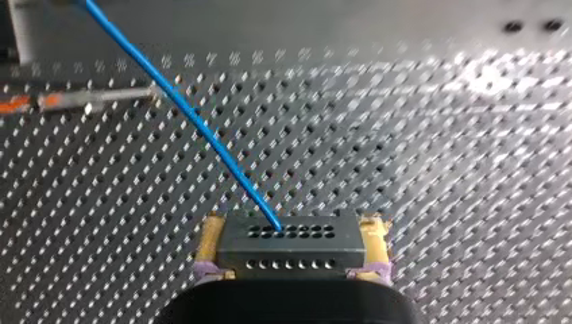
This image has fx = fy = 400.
the grey connector located at (293, 242) depth (from camera) (centimeters)	11.7
estimated 3D distance, pixel (277, 176) to the grey connector located at (293, 242) (centimeters)	25.3
pixel (216, 89) range from camera (centimeters)	36.0
